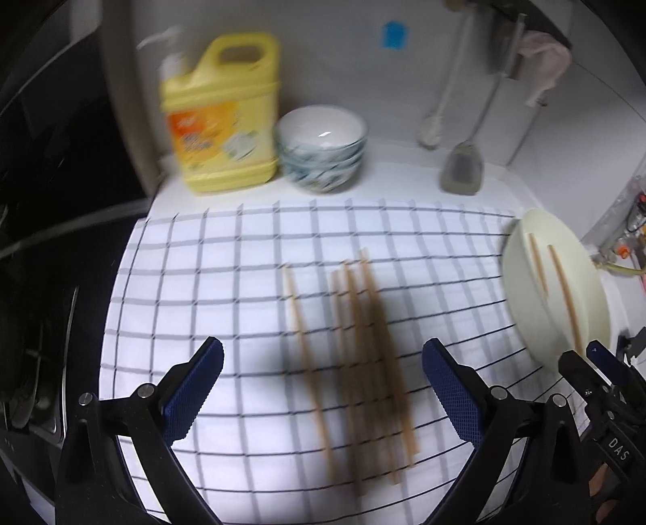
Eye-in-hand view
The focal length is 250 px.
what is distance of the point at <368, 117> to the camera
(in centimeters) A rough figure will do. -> 35 cm
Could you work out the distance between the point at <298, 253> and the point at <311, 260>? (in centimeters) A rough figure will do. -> 2 cm
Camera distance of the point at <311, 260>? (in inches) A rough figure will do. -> 11 in
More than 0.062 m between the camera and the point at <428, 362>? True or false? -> true
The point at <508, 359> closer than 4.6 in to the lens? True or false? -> false
